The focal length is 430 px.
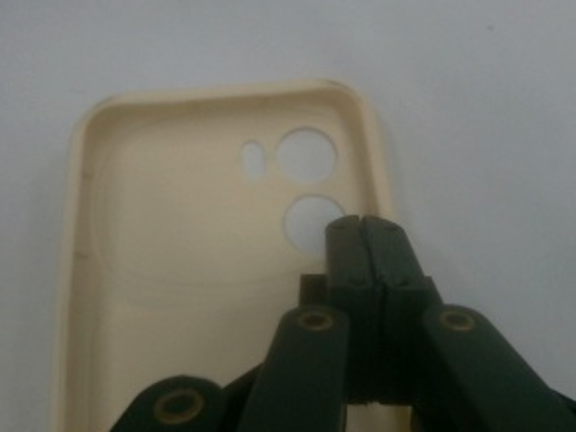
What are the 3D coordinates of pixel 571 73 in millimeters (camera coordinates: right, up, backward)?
(91, 46, -131)

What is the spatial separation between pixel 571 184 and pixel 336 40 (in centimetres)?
8.4

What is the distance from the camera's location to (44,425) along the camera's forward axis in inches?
3.71

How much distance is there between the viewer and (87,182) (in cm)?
10.2

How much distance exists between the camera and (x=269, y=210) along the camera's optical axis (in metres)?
0.099

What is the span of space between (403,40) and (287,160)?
6.7cm

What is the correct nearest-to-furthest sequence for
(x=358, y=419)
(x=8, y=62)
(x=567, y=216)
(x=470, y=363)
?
(x=470, y=363)
(x=358, y=419)
(x=567, y=216)
(x=8, y=62)

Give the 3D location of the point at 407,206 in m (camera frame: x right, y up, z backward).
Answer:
(0.034, 0.003, -0.118)

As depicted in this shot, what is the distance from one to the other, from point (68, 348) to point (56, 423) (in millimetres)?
14

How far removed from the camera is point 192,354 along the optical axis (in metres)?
0.092

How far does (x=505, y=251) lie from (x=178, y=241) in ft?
0.286

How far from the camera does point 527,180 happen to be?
121 mm

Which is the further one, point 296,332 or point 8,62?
point 8,62

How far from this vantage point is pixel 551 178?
0.121m

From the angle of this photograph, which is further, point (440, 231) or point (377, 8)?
point (377, 8)

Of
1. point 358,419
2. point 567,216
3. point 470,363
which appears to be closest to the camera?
point 470,363

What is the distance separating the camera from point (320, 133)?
106mm

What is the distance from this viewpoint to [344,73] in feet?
0.438

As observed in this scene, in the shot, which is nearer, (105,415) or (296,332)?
(296,332)

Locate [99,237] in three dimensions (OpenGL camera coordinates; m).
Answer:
(-0.042, -0.005, -0.098)

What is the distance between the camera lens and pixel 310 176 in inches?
4.01

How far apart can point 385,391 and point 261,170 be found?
56 mm
